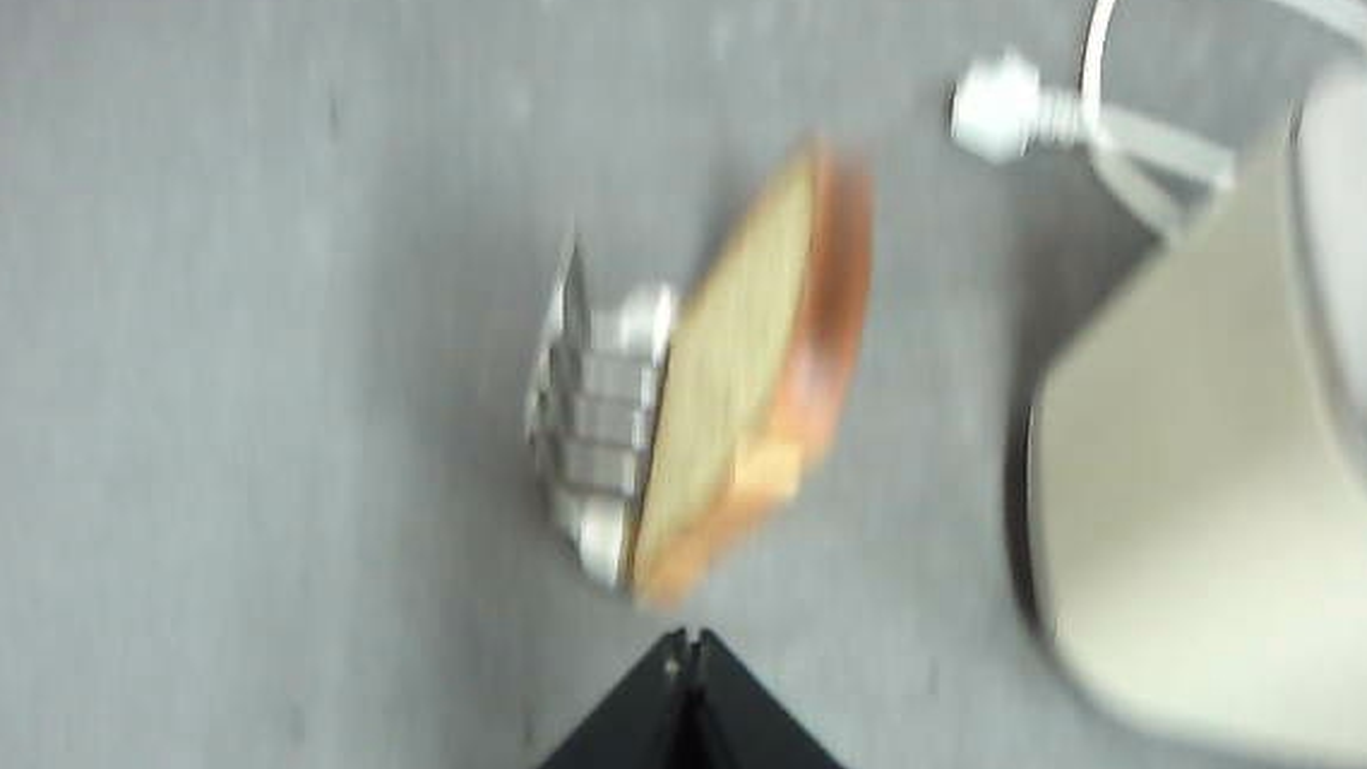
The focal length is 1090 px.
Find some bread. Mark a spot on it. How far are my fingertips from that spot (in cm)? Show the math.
Where the fingertips would meet: at (687, 666), depth ≈ 13.3 cm
Bread: at (769, 335), depth ≈ 29.7 cm
Forward = object depth - fingertip depth = 29.7 - 13.3 = 16.4 cm
Right of the fingertips ≈ 2.2 cm
Down from the fingertips ≈ -5.7 cm
Straight-line distance = √(forward² + right² + down²) = √(16.4² + 2.2² + (-5.7)²) = 17.5 cm
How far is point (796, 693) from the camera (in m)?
0.39
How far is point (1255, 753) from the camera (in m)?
0.41
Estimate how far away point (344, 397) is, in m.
0.41
